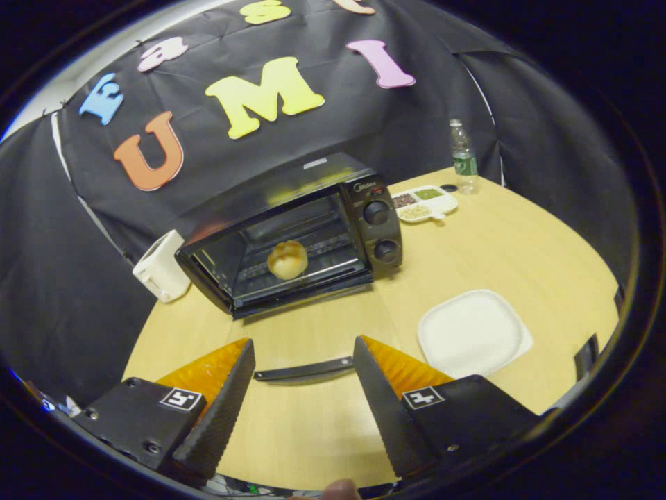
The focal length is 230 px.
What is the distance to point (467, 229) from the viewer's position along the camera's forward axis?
0.41 meters

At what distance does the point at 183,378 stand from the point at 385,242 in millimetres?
323

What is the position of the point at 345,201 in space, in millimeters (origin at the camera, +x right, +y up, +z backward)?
(18, 74, -297)

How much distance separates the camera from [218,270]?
354mm

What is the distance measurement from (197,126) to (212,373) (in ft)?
2.77

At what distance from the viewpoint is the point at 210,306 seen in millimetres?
454

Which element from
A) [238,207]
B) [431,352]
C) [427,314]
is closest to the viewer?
[431,352]

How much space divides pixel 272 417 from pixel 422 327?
0.25 meters

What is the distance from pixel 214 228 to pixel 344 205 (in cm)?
20.1

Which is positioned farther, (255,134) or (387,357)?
(255,134)

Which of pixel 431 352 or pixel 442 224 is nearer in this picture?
pixel 431 352

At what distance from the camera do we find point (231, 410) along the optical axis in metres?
0.07

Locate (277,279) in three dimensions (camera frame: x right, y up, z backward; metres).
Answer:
(-0.100, -0.061, -0.390)

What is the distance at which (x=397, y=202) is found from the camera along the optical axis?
1.843ft

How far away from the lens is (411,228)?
47.7cm

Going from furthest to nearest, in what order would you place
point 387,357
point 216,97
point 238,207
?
1. point 216,97
2. point 238,207
3. point 387,357

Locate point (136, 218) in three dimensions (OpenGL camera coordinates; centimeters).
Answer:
(-78.1, 15.5, -62.5)

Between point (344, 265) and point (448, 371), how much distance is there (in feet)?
0.84

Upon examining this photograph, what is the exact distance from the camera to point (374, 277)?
0.39m

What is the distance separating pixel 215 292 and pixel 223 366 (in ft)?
0.93

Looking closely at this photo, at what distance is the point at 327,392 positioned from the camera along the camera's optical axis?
0.23 m

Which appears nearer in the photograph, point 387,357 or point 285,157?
point 387,357

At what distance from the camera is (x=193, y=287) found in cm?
54.6
